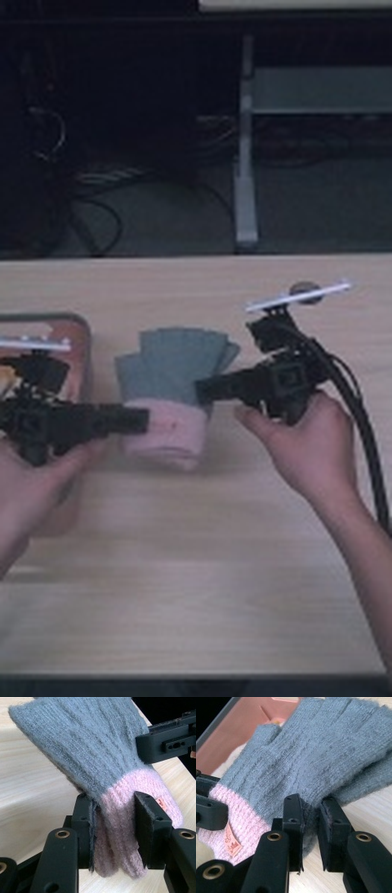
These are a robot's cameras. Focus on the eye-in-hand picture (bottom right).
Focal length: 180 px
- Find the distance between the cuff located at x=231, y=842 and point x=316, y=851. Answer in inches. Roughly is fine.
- around 5 inches
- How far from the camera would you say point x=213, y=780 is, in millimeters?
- around 154 millimeters
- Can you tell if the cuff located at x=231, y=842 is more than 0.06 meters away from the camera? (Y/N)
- Y
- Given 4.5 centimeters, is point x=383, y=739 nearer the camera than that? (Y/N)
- N
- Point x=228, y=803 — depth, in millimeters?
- around 133 millimeters
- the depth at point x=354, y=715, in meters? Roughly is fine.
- around 0.10 meters
